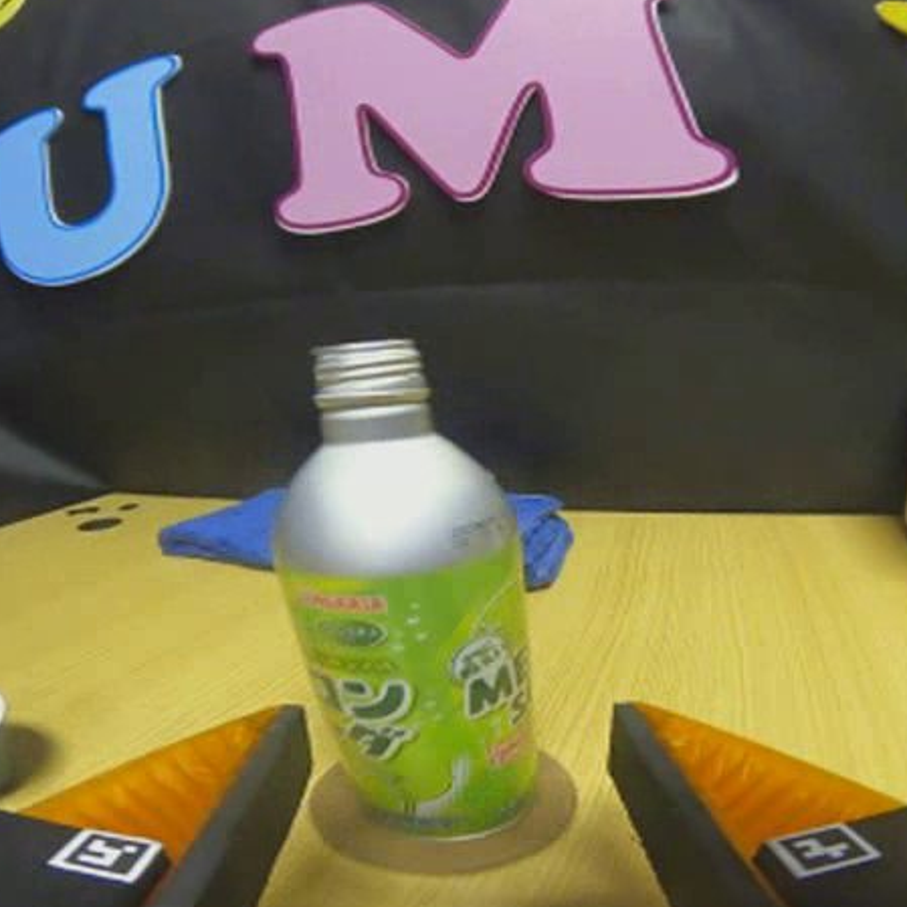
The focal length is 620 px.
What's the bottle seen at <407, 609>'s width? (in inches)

2.4 inches

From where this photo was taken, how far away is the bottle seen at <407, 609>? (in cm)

14.1 centimetres

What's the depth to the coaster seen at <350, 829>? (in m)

0.186 metres

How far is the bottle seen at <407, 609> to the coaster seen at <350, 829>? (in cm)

11.3 centimetres

